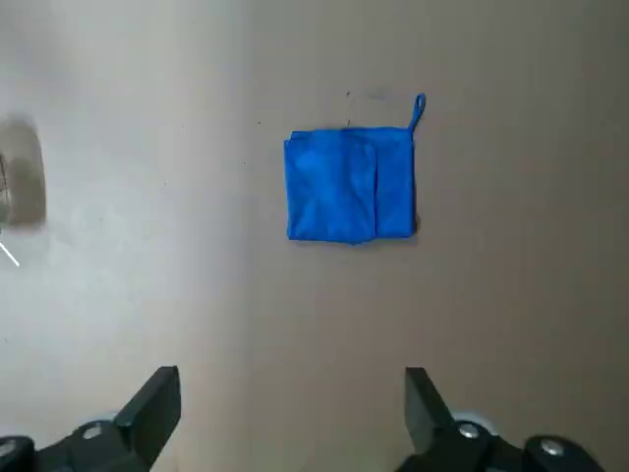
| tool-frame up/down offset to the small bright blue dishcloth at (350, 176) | Up 9.4cm |
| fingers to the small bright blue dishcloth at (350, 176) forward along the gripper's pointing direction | 36.1cm |
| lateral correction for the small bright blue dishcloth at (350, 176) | Right |
